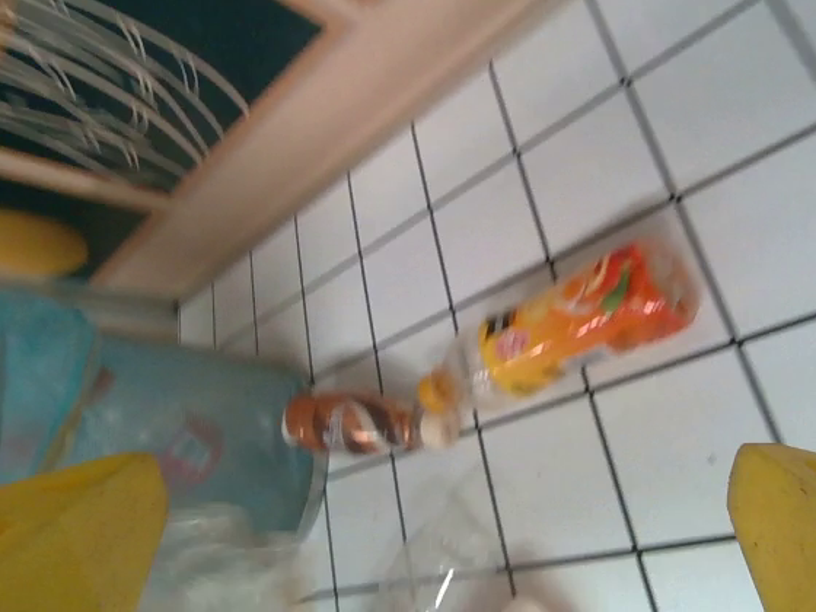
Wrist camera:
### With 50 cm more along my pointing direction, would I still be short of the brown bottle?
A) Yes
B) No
B

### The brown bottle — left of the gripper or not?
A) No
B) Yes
B

